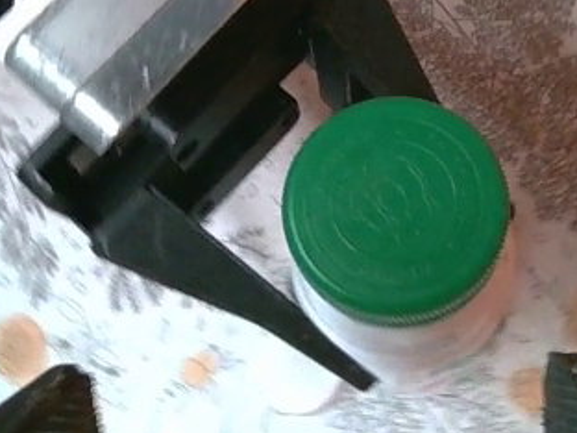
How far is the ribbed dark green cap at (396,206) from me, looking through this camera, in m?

0.124

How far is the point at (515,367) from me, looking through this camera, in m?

0.305

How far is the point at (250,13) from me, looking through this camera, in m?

0.183

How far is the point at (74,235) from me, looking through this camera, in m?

0.358

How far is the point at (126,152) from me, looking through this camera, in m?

0.186

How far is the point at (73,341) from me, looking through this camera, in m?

0.345

